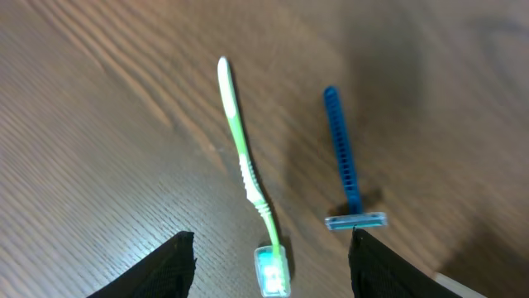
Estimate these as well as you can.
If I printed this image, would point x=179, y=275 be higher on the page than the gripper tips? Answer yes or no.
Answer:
no
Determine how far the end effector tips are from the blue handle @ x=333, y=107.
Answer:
around 154 mm
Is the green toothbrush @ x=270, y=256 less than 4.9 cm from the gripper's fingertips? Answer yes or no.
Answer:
no
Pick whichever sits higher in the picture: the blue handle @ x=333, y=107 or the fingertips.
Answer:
the blue handle @ x=333, y=107
